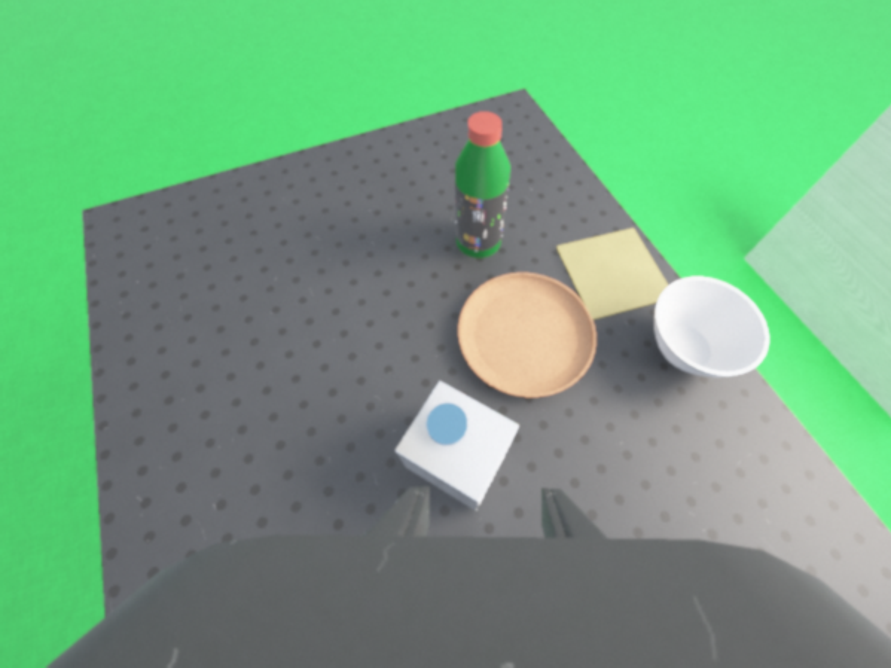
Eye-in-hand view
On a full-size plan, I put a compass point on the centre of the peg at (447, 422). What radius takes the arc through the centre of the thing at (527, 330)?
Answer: 141 mm
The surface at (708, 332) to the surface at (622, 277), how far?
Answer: 110 mm
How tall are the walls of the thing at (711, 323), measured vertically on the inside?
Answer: 55 mm
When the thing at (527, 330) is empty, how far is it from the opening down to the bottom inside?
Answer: 12 mm
